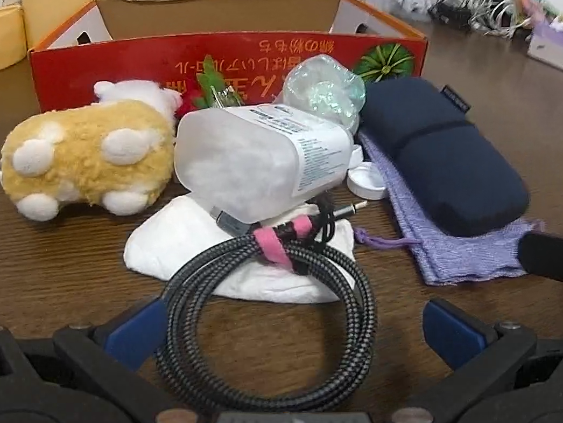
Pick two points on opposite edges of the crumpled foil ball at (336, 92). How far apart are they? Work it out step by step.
Physical size ≈ 5.2 cm
Edge pixels: (290, 72), (363, 104)
Size in the image = √((363 - 290)² + (104 - 72)²) = 80 px
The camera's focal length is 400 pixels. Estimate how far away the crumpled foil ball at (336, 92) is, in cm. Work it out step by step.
Distance from the camera = focal length · physical size / size in the image = 400 · 5.2 / 80 = 26.0 cm
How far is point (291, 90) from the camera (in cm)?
24.8
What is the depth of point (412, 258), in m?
0.21
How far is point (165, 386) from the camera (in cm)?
14.1
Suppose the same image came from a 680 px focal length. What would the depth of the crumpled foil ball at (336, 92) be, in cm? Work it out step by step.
Distance from the camera = focal length · physical size / size in the image = 680 · 5.2 / 80 = 44.2 cm
